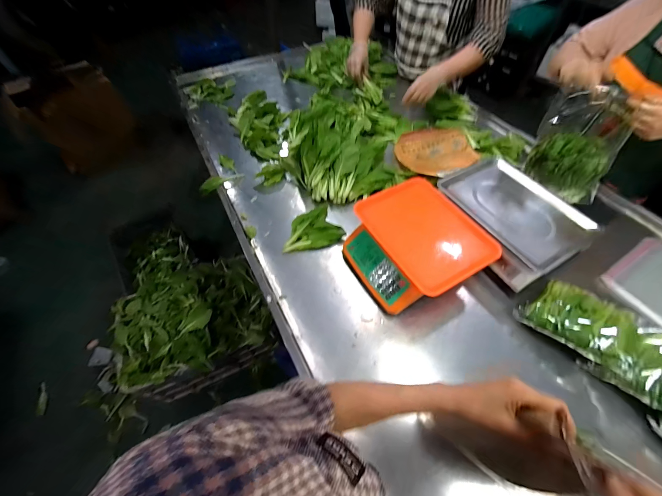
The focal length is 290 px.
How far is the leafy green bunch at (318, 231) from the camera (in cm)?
81.6
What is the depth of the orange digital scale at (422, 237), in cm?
72.6
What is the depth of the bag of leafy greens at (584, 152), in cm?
76.0
